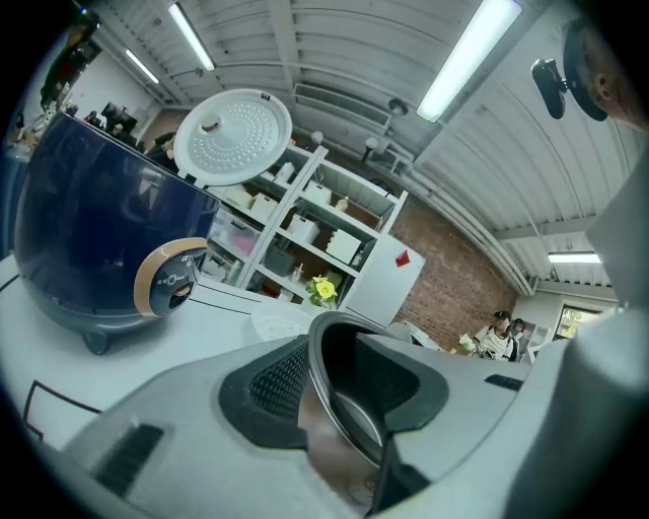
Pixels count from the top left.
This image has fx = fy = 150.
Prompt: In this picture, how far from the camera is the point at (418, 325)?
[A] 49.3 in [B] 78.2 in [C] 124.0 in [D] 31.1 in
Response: B

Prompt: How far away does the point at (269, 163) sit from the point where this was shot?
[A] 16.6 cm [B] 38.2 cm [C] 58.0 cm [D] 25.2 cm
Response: D

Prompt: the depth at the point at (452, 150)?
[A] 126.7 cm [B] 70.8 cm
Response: A

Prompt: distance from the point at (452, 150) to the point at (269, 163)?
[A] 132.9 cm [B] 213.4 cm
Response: B

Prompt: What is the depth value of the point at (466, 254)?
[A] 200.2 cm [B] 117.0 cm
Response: A

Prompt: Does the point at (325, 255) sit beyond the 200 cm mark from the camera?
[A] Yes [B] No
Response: B

